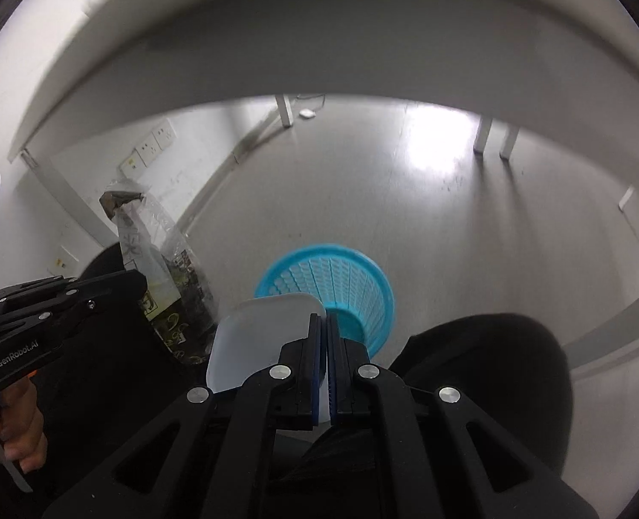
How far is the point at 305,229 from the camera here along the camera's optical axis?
35.38 inches

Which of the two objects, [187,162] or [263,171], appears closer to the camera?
[187,162]

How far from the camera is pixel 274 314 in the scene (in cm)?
13.6

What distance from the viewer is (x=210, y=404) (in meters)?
0.062

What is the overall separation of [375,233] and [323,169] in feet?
1.296

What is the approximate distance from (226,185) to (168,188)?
0.311 m

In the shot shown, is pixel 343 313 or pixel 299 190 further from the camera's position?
pixel 299 190

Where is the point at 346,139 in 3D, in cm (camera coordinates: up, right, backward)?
(57.3, 13.0, -116.3)

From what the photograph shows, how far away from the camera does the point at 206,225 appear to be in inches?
38.41

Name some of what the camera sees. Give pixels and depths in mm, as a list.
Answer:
- translucent white plastic container [262,337]: 134 mm
- wrapper [160,265]: 137 mm

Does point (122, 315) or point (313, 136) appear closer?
point (122, 315)

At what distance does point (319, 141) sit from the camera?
1.181 meters

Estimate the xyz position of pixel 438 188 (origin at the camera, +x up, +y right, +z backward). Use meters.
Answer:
(0.281, 0.469, -0.930)

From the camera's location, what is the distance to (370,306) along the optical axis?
585 mm

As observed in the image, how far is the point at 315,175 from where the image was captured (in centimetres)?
104.4

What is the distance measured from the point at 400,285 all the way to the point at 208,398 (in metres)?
0.733

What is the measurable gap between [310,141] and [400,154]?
43.7 centimetres

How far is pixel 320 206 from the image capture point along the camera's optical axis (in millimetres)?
950
